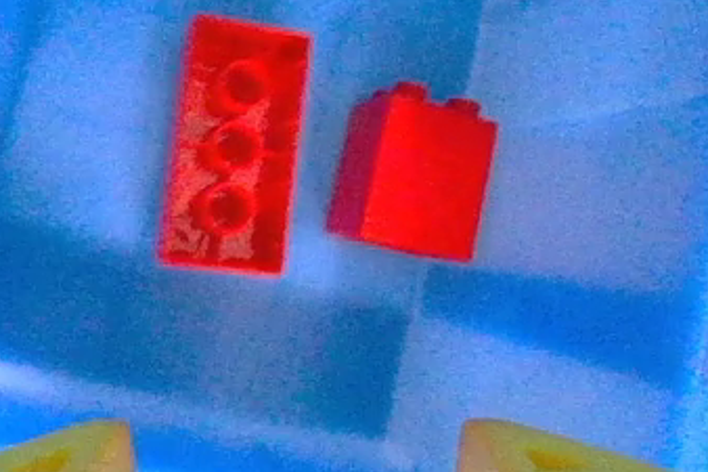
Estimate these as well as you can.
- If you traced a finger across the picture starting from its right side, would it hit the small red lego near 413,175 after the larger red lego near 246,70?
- no
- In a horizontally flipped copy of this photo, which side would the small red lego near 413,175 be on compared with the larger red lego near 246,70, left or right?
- left
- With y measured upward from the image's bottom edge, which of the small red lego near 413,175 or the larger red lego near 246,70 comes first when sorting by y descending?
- the larger red lego
